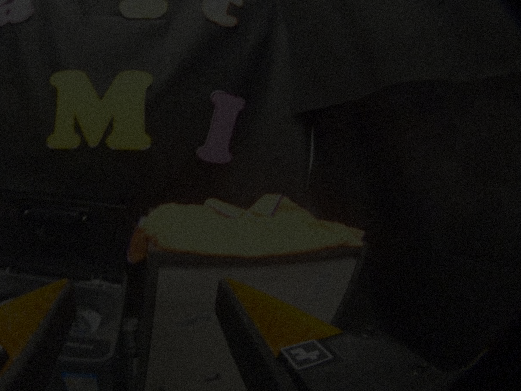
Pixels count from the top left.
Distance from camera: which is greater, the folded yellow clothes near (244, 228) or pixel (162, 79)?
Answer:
Looks like pixel (162, 79).
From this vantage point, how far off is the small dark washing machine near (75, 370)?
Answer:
Estimated at 0.344m.
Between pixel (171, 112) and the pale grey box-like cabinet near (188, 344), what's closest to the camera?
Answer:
The pale grey box-like cabinet near (188, 344) sits closer.
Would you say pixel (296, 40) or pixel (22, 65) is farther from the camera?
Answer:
It would be pixel (296, 40).
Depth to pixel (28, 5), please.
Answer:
About 0.507m from the camera.
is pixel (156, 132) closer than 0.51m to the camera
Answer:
no
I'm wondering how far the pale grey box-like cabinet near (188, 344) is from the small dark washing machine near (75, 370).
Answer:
The distance is about 0.236m.
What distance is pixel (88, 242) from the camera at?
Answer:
Roughly 0.555m from the viewpoint.
